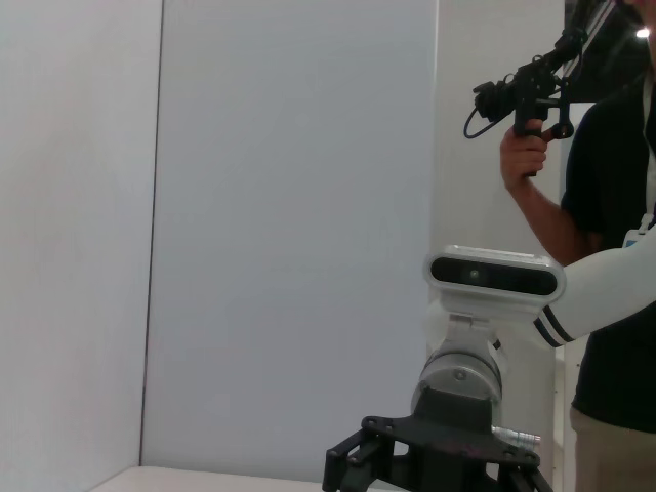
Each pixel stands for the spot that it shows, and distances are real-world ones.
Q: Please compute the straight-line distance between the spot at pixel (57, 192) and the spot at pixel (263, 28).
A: around 37.2 cm
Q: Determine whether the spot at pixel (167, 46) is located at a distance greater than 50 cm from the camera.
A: yes
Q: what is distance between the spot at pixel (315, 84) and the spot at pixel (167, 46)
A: around 21.8 cm
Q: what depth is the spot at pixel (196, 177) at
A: around 85.9 cm
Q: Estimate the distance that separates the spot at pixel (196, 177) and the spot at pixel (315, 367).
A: around 30.5 cm
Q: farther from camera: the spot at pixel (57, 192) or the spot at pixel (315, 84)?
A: the spot at pixel (315, 84)
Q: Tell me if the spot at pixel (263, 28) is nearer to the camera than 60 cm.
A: no
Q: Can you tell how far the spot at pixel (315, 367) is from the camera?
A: around 82.1 cm
